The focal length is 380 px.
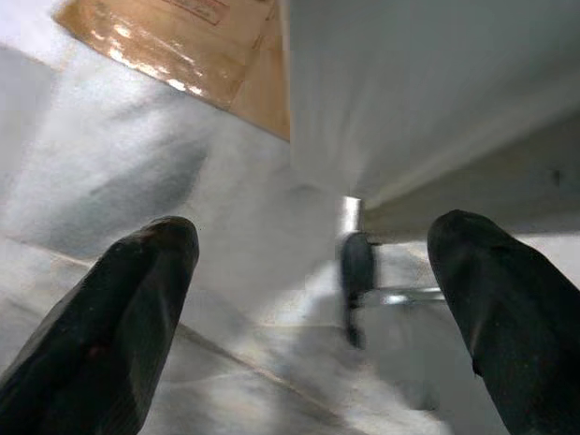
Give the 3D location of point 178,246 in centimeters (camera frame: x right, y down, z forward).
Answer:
(-2.5, 0.7, 8.6)

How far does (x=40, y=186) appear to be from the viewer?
0.688m

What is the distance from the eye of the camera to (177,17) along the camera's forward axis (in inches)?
27.04

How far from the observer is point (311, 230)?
661 millimetres

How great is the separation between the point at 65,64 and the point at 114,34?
0.354ft

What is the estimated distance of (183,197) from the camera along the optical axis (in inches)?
26.55

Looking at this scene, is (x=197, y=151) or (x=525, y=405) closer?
(x=525, y=405)

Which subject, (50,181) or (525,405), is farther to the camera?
(50,181)

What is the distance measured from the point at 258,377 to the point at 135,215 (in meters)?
0.360

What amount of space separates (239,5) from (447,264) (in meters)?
0.724

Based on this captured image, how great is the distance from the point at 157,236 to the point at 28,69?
0.817m

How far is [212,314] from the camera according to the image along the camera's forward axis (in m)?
0.666

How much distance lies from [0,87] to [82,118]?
16.9cm

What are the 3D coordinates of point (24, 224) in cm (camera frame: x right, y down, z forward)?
(-47.9, 1.2, 68.5)

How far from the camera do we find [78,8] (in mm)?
697

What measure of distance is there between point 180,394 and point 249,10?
69.8cm

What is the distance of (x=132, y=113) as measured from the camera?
0.686 metres

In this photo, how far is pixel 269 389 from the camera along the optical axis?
2.175ft

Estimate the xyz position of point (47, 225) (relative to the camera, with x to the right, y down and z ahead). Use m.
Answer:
(-0.437, 0.015, 0.683)

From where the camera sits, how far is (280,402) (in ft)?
2.166
